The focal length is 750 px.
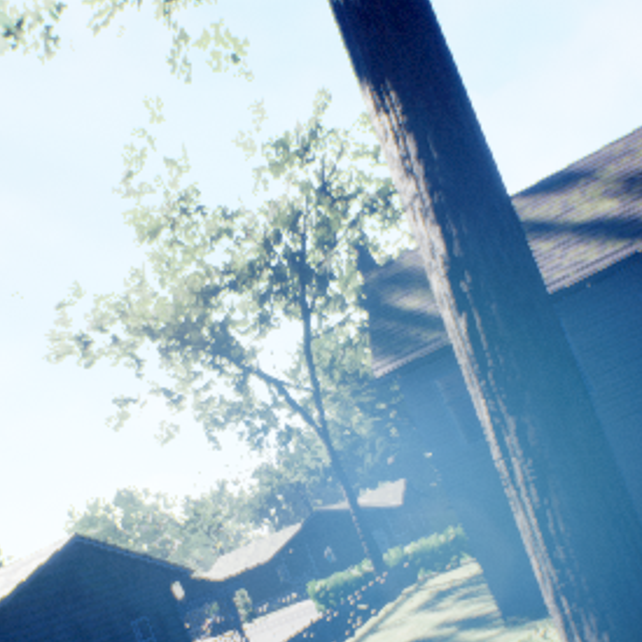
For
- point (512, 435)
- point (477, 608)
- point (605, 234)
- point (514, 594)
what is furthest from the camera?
point (477, 608)

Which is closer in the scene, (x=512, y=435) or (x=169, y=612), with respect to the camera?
(x=512, y=435)

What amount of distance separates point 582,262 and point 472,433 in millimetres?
4991

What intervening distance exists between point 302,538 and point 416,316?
146 ft

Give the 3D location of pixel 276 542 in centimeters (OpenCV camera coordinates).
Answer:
(-438, 2177, 6982)

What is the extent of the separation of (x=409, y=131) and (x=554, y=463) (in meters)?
1.70

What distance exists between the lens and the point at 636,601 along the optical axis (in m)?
3.07

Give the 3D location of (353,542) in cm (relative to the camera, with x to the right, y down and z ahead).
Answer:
(289, 2034, 6552)

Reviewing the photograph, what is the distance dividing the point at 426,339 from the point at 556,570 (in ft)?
56.3

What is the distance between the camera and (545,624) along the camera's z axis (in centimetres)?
1580

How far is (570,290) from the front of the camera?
18.7 metres

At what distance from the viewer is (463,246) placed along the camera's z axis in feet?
11.8

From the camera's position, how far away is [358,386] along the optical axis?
193 feet

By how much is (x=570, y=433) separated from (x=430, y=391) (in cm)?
1659

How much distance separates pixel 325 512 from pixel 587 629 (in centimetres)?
6053

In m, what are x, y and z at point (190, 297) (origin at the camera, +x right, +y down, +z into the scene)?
(-6.18, -0.84, 35.20)

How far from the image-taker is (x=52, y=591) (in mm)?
20972

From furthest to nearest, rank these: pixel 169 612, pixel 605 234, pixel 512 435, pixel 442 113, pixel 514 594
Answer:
pixel 169 612, pixel 605 234, pixel 514 594, pixel 442 113, pixel 512 435

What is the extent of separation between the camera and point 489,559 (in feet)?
60.7

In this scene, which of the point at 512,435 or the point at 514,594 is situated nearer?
the point at 512,435

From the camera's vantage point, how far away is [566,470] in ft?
10.6

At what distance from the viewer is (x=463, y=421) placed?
19.7 m

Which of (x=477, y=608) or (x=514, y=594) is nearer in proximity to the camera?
(x=514, y=594)
